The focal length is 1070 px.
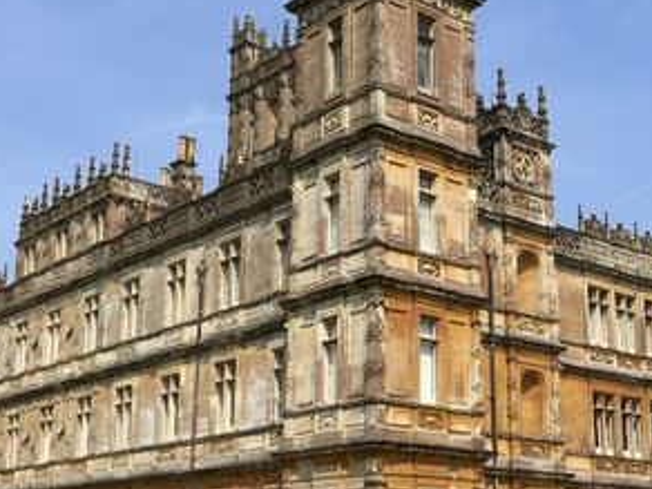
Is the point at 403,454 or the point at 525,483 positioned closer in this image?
the point at 403,454

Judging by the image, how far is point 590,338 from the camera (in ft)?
117

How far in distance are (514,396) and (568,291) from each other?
234 inches

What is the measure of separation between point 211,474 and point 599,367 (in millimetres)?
13351

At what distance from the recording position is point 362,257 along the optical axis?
2550 cm

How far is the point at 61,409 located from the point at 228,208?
38.3 feet

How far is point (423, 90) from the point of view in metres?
27.6

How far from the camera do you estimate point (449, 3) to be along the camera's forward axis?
2889cm

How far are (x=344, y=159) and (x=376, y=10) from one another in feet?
12.6

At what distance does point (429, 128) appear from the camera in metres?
27.3

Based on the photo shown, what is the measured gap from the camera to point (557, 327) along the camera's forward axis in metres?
32.1

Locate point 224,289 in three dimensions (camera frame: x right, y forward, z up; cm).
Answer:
(-302, 3214, -133)

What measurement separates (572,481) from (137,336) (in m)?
14.7

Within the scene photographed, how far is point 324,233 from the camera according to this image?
27.2 m

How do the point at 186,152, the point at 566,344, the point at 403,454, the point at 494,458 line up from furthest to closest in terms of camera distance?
the point at 186,152 > the point at 566,344 > the point at 494,458 > the point at 403,454

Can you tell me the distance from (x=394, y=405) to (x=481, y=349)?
158 inches

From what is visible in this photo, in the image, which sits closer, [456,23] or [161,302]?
[456,23]

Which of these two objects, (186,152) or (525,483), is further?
(186,152)

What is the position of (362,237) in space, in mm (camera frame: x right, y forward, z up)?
(883, 25633, 160)

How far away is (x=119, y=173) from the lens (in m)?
41.6

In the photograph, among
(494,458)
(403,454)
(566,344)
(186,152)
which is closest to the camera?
(403,454)

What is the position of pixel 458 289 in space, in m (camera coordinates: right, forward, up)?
(3.29, 26.45, -1.10)

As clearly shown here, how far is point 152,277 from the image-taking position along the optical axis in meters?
35.3
